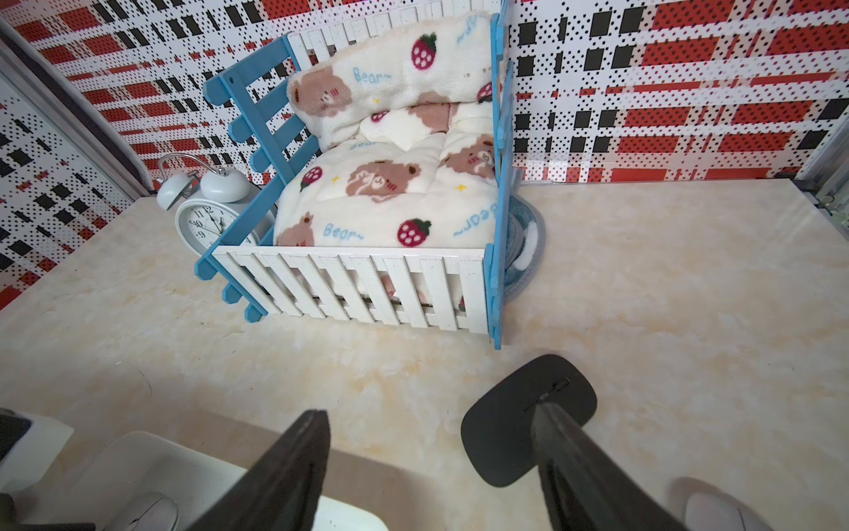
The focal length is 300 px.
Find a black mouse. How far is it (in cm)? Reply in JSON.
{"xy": [505, 428], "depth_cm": 23.5}
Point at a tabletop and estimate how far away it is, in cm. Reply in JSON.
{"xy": [644, 275], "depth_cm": 31.6}
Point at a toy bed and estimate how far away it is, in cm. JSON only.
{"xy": [359, 284], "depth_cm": 28.8}
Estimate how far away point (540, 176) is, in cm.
47.2
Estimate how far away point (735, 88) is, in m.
0.34
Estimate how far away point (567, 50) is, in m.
0.36
